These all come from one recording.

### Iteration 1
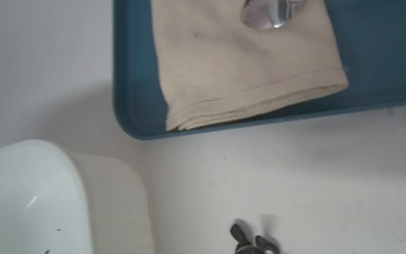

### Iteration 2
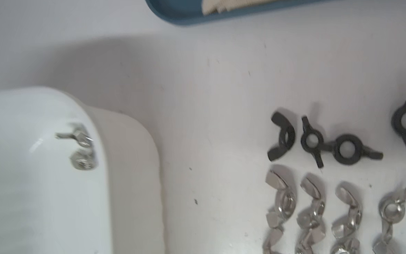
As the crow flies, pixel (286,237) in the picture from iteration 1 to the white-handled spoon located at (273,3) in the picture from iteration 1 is 15.3 centimetres.
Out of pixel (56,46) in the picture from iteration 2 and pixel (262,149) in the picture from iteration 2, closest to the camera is pixel (262,149) in the picture from iteration 2.
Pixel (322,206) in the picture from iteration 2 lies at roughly 15.0 centimetres from the camera.
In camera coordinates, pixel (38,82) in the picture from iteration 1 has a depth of 27.1 centimetres.
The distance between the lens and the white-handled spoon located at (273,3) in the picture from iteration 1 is 15.6 centimetres.
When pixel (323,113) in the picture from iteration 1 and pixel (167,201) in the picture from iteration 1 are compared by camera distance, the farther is pixel (167,201) in the picture from iteration 1.
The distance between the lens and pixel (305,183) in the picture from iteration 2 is 15.4 centimetres.
